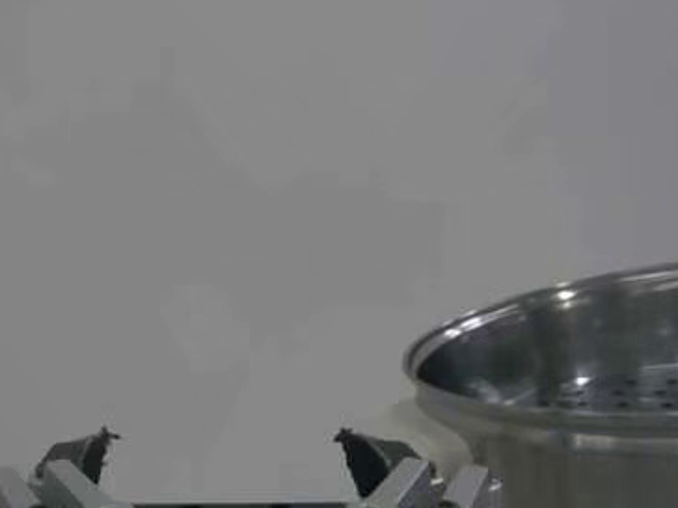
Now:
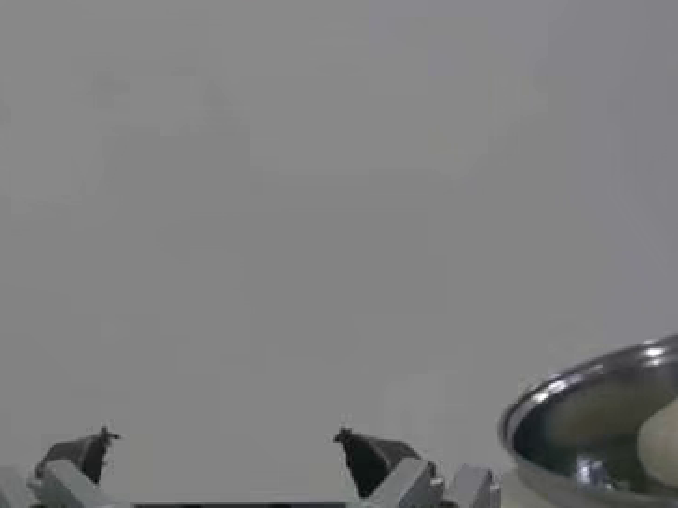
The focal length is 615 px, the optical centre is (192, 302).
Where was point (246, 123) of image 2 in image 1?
[182, 47]
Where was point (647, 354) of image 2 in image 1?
[559, 296]
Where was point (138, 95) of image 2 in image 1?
[69, 8]
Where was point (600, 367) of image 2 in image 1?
[515, 307]
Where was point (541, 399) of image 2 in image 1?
[453, 335]
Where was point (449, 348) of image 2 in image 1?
[376, 297]
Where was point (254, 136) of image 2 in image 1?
[189, 62]
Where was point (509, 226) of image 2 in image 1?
[443, 175]
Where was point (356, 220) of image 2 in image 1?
[290, 158]
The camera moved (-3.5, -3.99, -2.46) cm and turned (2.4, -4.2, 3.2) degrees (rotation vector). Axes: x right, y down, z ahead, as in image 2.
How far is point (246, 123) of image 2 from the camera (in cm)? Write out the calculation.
In image 1: (182, 47)
Lens distortion: small
With the camera's turn undone = (182, 47) rotated by (-2.4, 4.2, -3.2) degrees = (214, 76)
Parallax in y = 76 - 123 = -47 px
Pixels from centre = 76 - 302 = -226 px
Depth = (focal length · move down - pixels from centre · move ahead) / parallax = (615 · (-3.99) - (-226) · (-2.46)) / (-47) = (-2453.85 - 555.96) / (-47) = -3009.81 / (-47) = 64.0 cm
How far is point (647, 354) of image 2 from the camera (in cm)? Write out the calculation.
In image 1: (559, 296)
Lens distortion: small
With the camera's turn undone = (559, 296) rotated by (-2.4, 4.2, -3.2) degrees = (623, 299)
Parallax in y = 299 - 354 = -55 px
Pixels from centre = 299 - 302 = -3 px
Depth = (focal length · move down - pixels from centre · move ahead) / parallax = (615 · (-3.99) - (-3) · (-2.46)) / (-55) = (-2453.85 - 7.38) / (-55) = -2461.23 / (-55) = 44.7 cm
